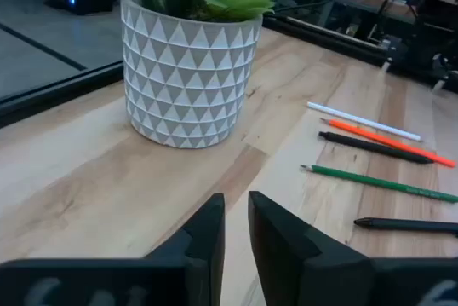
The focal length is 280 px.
Operator: If the camera swivels sideways, in which direction, left or right, is the black pen seen at x=370, y=146 lost before it is ever centred?
Robot: left
Operator: For 'the gripper does not have the black pen seen at x=370, y=146 on its ___ side' to be inaccurate in the camera view, which word goes in the blank, right or left?
Robot: right
